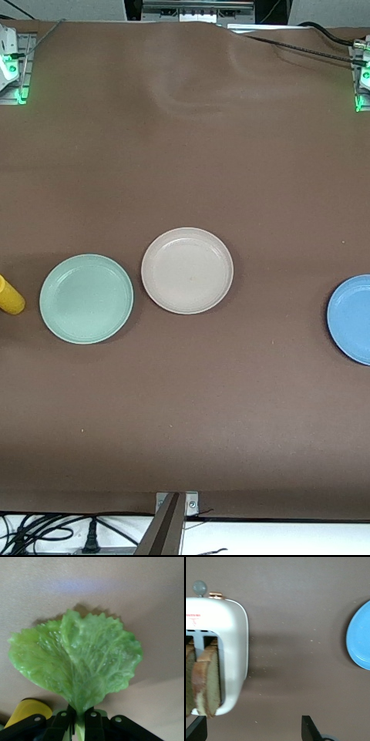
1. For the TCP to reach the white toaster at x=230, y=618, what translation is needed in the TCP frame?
left: 4.6 cm, up: 11.7 cm, forward: 10.6 cm
